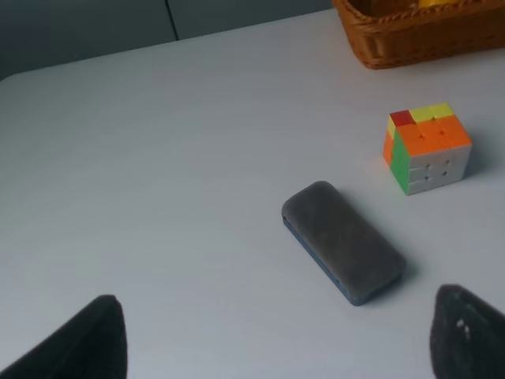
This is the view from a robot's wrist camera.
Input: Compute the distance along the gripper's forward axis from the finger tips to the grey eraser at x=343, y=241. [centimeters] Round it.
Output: 25 cm
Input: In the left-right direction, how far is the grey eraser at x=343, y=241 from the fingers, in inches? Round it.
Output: right 3 in
